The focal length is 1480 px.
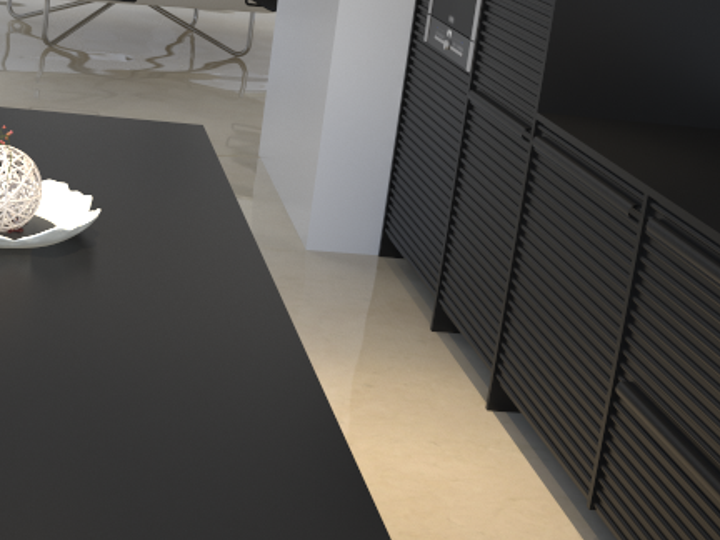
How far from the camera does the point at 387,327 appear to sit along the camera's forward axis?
4.80m

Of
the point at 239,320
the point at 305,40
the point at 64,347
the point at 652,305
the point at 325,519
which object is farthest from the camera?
the point at 305,40

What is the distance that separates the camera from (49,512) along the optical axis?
1.46 metres

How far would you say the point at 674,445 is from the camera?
10.1 feet

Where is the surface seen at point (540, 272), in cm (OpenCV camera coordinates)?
(46, 0, 392)

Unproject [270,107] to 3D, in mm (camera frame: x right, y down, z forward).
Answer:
(-399, -731, 6636)

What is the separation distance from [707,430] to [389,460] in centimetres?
103

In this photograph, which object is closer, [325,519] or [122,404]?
[325,519]

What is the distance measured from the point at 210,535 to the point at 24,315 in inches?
24.2

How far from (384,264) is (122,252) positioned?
10.5 ft

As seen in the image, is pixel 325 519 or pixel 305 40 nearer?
pixel 325 519

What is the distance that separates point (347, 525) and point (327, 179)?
394cm

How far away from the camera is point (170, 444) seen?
1.66 meters

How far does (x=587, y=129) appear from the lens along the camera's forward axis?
152 inches

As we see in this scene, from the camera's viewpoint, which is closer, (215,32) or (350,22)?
(350,22)

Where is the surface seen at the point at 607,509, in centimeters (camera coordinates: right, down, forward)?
(54, 53, 345)

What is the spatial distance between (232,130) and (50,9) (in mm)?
2985

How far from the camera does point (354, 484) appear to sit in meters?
1.63

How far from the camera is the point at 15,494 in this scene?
58.4 inches

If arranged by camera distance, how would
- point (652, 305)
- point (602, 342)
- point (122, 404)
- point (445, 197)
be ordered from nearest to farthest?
1. point (122, 404)
2. point (652, 305)
3. point (602, 342)
4. point (445, 197)

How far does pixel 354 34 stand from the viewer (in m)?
5.28

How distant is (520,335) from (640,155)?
2.20 feet

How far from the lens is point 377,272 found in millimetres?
5355
